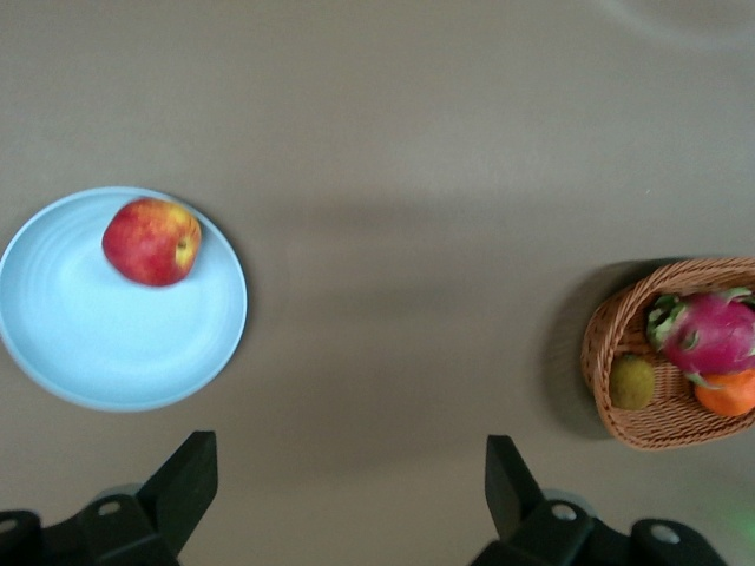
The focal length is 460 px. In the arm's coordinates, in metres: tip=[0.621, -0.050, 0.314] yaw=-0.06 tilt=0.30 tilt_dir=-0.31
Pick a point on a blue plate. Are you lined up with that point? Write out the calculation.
Blue plate: at (111, 342)
Spot straight below the gripper: (281, 302)
Gap right in the image ≈ -0.157 m
Gap up in the image ≈ -0.025 m
Image right, in the arm's axes = (cos(yaw), sin(yaw)) = (cos(-0.06), sin(-0.06)) = (0.998, -0.060)
Image up, in the arm's axes = (-sin(yaw), cos(yaw)) = (0.060, 0.998)
Move = gap right · image right + gap up · image up = -0.157 · (0.998, -0.060) + (-0.025) · (0.060, 0.998) = (-0.158, -0.016) m
Goal = tip + move = (0.621, -0.050) + (-0.158, -0.016) = (0.463, -0.066) m
Distance to move = √((-0.158)² + (-0.016)²) = 0.159 m
Lined up (within 0.02 m)? 0.159 ≥ 0.02, so no
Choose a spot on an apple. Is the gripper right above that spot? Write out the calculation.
Apple: at (153, 236)
Spot straight below the gripper: (281, 302)
Gap right in the image ≈ -0.101 m
Gap up in the image ≈ 0.073 m
Image right, in the arm's axes = (cos(yaw), sin(yaw)) = (cos(-0.06), sin(-0.06)) = (0.998, -0.060)
Image up, in the arm's axes = (-sin(yaw), cos(yaw)) = (0.060, 0.998)
Move = gap right · image right + gap up · image up = -0.101 · (0.998, -0.060) + 0.073 · (0.060, 0.998) = (-0.096, 0.079) m
Goal = tip + move = (0.621, -0.050) + (-0.096, 0.079) = (0.525, 0.029) m
Distance to move = √((-0.096)² + 0.079²) = 0.124 m
Lined up (within 0.02 m)? 0.124 ≥ 0.02, so no
